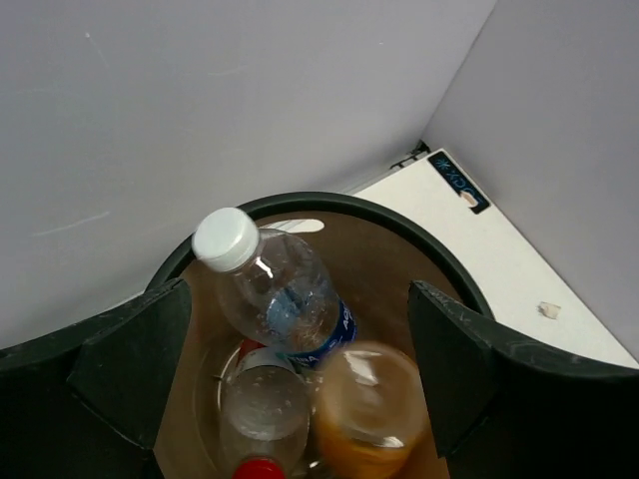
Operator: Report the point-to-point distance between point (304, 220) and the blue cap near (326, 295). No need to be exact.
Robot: not found
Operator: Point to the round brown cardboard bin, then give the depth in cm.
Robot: (329, 202), 23 centimetres
